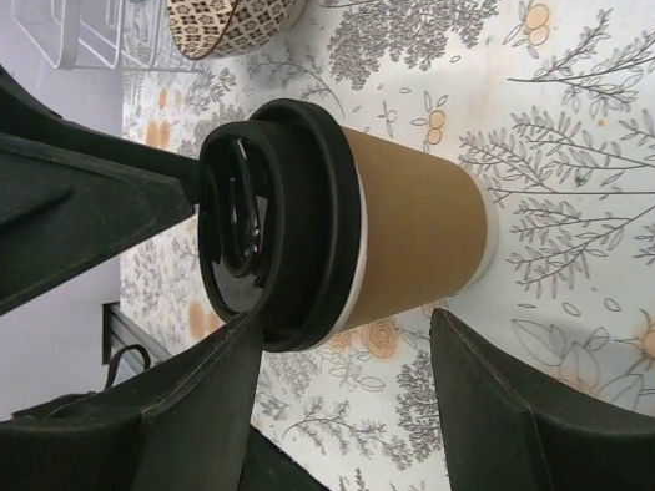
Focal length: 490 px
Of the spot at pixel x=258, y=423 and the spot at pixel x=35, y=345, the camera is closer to the spot at pixel x=258, y=423.
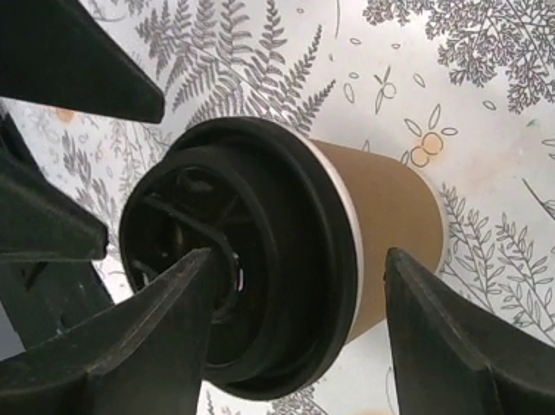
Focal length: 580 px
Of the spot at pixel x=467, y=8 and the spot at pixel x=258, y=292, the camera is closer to the spot at pixel x=258, y=292.
